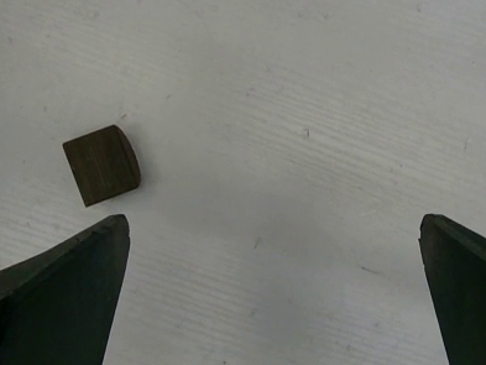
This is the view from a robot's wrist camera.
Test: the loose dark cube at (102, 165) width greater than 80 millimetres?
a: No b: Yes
a
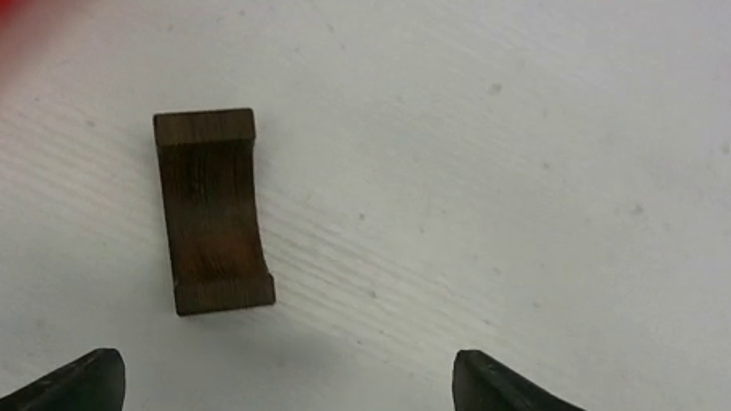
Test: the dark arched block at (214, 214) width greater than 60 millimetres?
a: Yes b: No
b
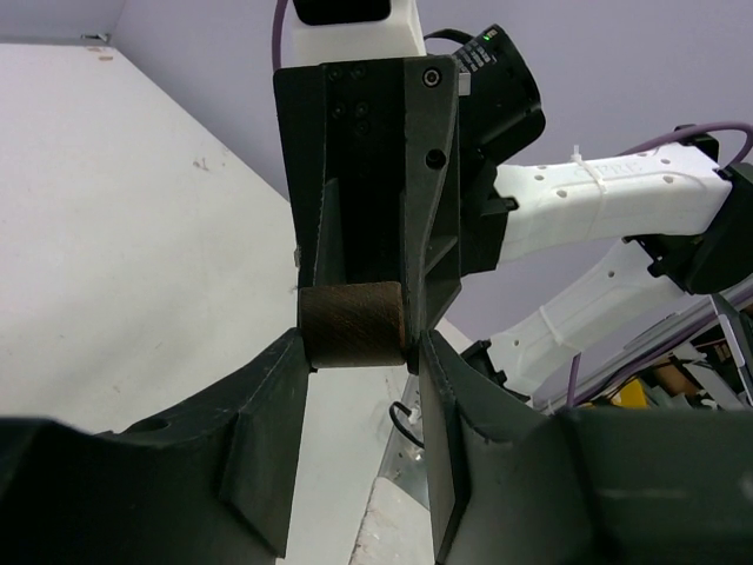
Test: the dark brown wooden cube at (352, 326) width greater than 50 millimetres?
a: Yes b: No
b
